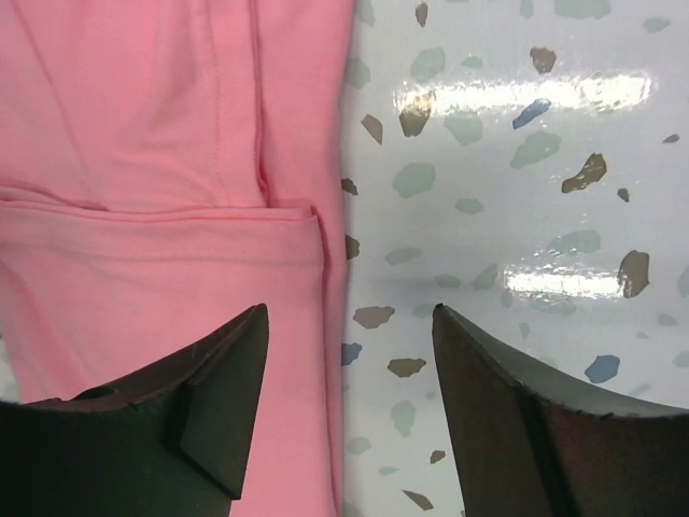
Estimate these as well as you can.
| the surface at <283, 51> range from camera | 18.7 centimetres |
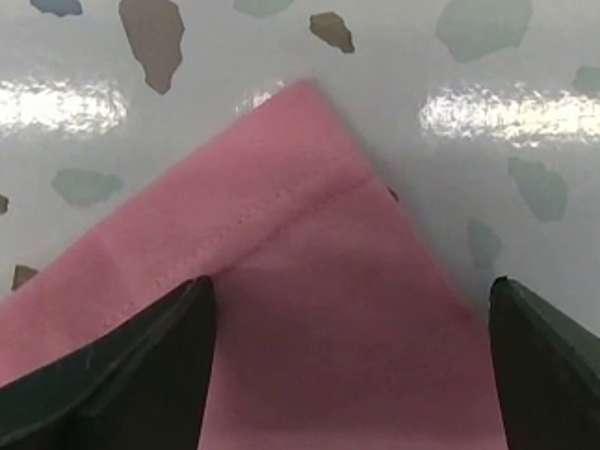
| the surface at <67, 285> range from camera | 15.6 centimetres |
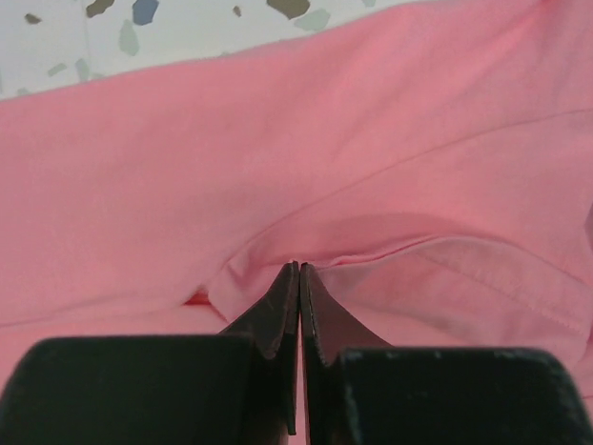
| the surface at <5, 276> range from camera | 20.7 centimetres |
